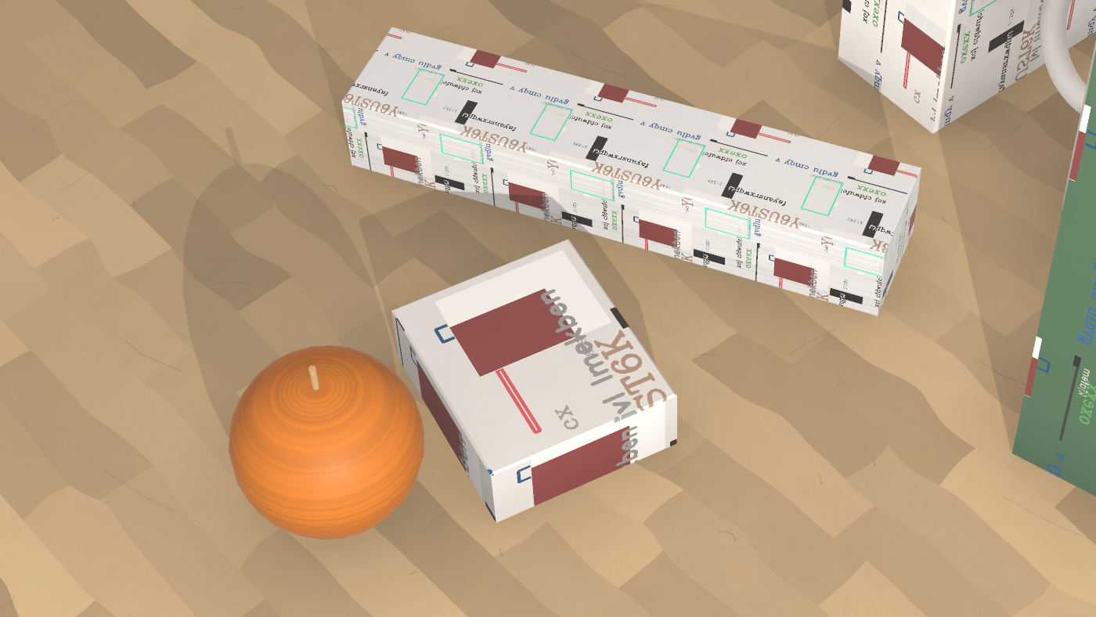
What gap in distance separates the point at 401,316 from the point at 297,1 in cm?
21.2

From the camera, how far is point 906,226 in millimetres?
818

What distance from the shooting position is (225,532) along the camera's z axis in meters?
0.763

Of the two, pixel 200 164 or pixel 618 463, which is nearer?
pixel 618 463

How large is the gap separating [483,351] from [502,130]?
10.2 cm

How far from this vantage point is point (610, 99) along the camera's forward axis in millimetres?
839

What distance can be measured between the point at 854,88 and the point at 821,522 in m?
0.215

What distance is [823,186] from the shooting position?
80.5cm

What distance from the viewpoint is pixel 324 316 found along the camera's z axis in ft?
2.704

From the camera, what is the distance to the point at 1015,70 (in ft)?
2.893

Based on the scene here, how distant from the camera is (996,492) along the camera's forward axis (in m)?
0.760

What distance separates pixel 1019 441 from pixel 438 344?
8.18 inches

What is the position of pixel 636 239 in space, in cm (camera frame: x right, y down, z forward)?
(3.4, -2.7, 83.5)

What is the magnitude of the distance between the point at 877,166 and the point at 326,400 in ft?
0.760

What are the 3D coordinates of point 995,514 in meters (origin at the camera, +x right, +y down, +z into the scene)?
(0.155, 0.071, 0.754)

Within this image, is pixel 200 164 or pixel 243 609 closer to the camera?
pixel 243 609

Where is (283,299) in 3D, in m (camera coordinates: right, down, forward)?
(-0.101, -0.003, 0.831)

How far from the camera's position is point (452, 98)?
0.843m

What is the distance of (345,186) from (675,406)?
0.184 m

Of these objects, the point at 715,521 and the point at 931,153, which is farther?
the point at 931,153

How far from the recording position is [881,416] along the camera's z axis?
783 millimetres
